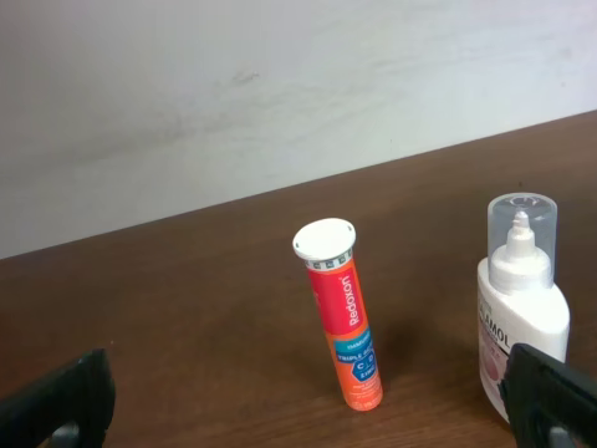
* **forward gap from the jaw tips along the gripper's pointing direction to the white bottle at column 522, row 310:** 0.089 m
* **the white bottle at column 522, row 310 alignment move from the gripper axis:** 0.105 m right, 0.053 m down
